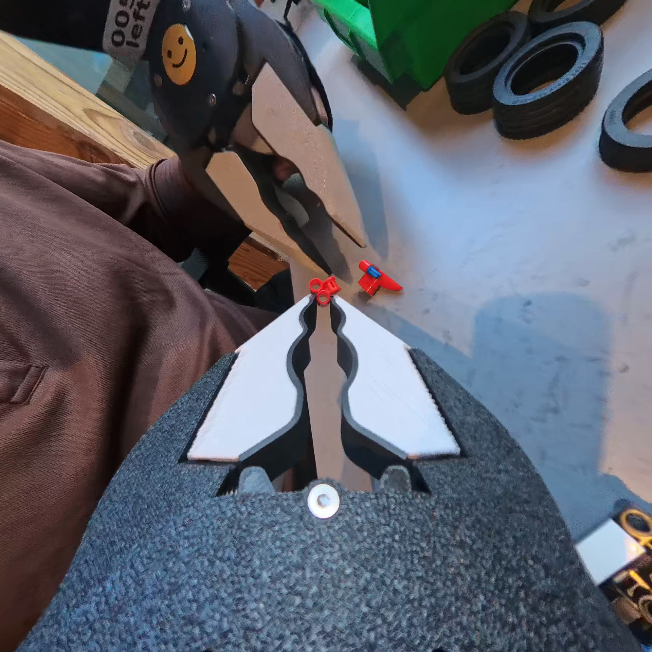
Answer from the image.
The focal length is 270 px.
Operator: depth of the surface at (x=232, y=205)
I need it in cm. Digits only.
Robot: 17.5
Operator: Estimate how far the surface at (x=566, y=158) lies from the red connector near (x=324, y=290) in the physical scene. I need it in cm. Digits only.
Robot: 13.8
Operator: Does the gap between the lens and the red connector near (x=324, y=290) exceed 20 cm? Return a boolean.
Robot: False
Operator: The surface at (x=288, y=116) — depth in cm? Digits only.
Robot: 14.1
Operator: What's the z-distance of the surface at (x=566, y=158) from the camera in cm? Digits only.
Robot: 13.7
